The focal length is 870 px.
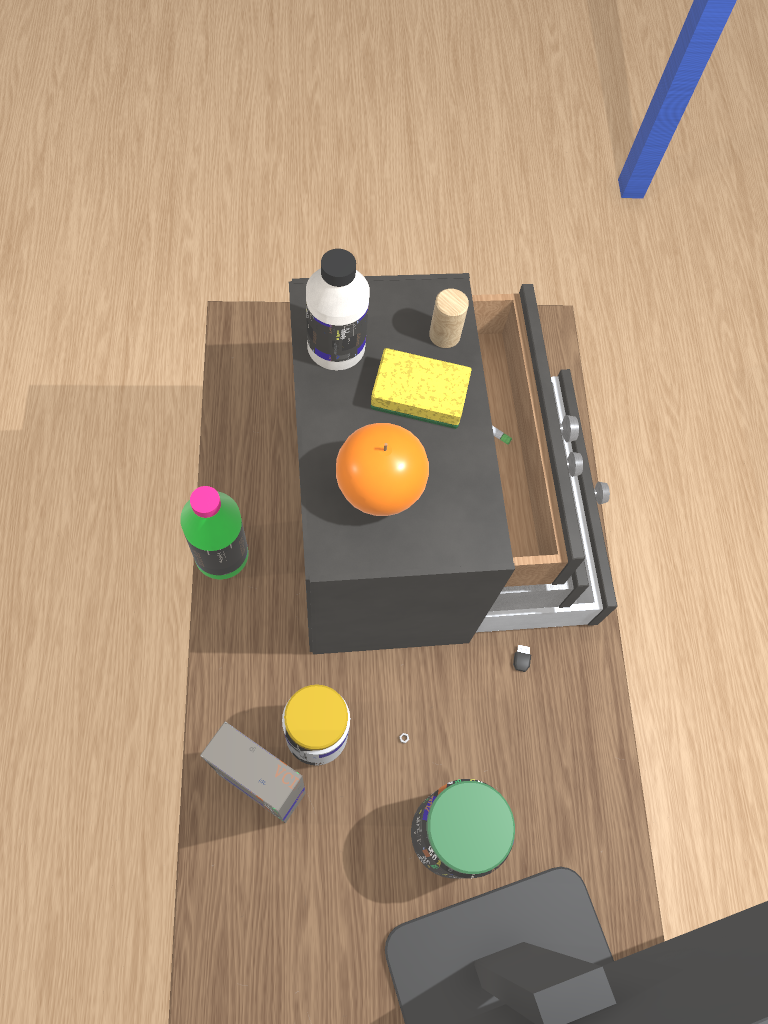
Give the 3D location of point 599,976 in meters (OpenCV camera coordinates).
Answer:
(0.157, 0.338, 0.629)

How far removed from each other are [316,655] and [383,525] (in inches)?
10.81

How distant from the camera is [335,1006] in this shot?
85.5cm

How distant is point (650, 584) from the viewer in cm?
177.0

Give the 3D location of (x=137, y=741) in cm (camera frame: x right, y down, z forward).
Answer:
(-45.1, 42.0, 158.3)

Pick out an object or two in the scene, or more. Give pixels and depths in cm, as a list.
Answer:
- box [255, 771]: 77.1 cm

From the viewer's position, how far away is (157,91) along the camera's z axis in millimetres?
2208

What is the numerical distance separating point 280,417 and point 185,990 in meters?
0.648

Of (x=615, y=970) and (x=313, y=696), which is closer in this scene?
(x=615, y=970)

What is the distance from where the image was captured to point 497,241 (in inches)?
82.32

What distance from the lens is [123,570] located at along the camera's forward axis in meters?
1.708

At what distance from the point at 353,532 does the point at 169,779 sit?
0.985 meters

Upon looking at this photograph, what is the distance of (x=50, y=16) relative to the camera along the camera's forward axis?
2286 millimetres

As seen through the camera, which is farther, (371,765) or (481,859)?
(371,765)

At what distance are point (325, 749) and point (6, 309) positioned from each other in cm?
149.2

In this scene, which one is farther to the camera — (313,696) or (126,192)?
(126,192)

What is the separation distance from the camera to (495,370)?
945 mm

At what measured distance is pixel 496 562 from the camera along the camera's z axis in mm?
769
